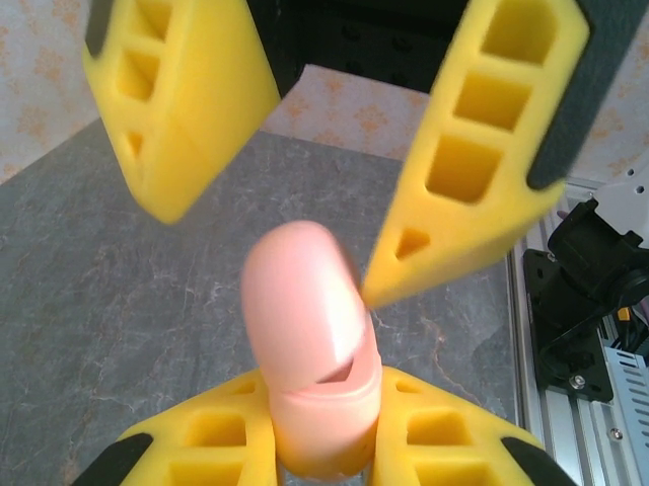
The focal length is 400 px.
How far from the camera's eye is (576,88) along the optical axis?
0.062 m

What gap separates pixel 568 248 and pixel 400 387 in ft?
1.219

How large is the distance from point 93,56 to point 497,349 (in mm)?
443

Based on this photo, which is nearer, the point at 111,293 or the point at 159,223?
the point at 111,293

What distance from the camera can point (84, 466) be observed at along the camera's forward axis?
32.1 centimetres

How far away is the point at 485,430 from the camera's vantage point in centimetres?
6.3

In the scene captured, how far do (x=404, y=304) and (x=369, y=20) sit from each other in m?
0.380

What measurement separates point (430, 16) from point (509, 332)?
16.24 inches

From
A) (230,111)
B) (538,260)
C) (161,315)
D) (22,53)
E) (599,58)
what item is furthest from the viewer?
(22,53)

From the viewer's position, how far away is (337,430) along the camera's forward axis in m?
0.063

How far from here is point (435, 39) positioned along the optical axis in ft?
0.362

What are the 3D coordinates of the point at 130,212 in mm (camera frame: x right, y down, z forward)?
(-257, -43, 538)

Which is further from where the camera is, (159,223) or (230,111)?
(159,223)

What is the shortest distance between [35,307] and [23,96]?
0.366 metres

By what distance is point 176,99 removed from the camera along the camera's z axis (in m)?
0.085

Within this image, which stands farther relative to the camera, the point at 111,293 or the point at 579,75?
the point at 111,293

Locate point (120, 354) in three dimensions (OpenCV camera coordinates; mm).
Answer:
(-197, 110, 392)

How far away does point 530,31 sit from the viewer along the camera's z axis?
2.65 inches

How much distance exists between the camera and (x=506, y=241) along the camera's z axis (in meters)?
0.071

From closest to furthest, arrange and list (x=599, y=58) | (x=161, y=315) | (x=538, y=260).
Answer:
1. (x=599, y=58)
2. (x=161, y=315)
3. (x=538, y=260)

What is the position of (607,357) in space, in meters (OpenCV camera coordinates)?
(0.312, 0.124, 0.427)

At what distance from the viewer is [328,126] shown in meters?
0.727

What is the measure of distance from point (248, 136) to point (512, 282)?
46.4 centimetres
